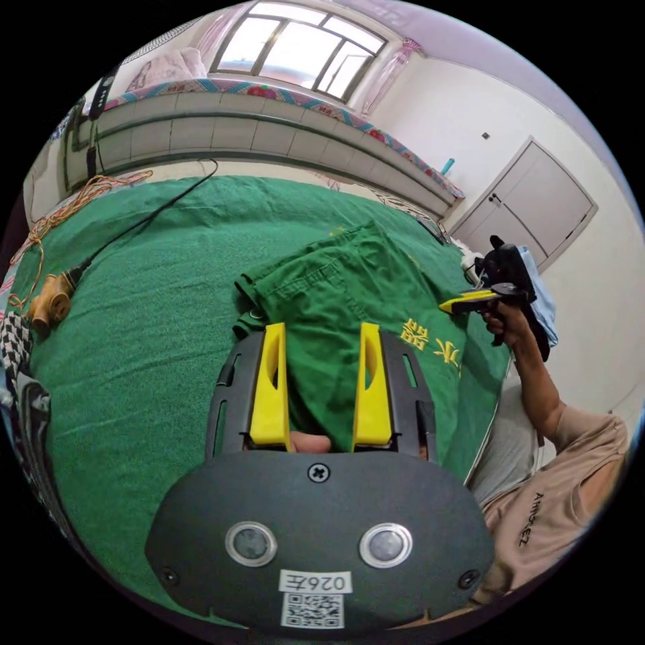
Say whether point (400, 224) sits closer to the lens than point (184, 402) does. No
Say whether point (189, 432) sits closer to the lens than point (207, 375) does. Yes
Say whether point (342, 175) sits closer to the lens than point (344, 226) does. No
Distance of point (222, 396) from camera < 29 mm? No
